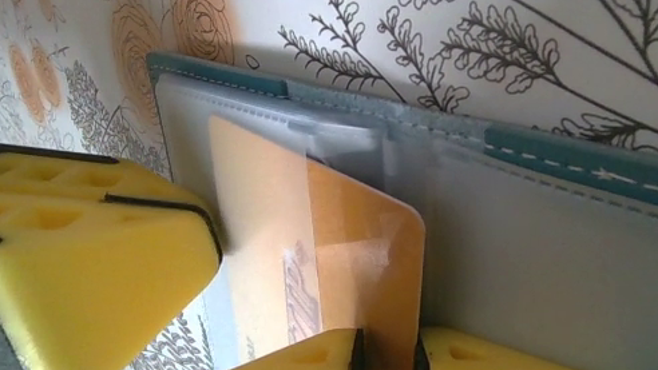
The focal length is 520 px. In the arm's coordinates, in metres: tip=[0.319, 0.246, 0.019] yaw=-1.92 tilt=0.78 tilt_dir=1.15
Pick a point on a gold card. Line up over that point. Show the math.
Gold card: at (353, 246)
Where the gripper would land: (390, 350)
Gap right in the image ~ -0.009 m
Gap up in the image ~ 0.018 m
Image right, in the arm's axes = (cos(yaw), sin(yaw)) = (cos(-1.92), sin(-1.92)) = (-0.342, -0.940)
Image up, in the arm's axes = (-sin(yaw), cos(yaw)) = (0.940, -0.342)
Move = gap right * image right + gap up * image up = -0.009 * (-0.342, -0.940) + 0.018 * (0.940, -0.342) = (0.020, 0.002) m
Goal = tip + move = (0.319, 0.246) + (0.020, 0.002) = (0.339, 0.248) m
Length of the move = sqrt(0.020**2 + 0.002**2) = 0.02010 m
Lined up already (within 0.02 m)? 0.02010 >= 0.02, so no
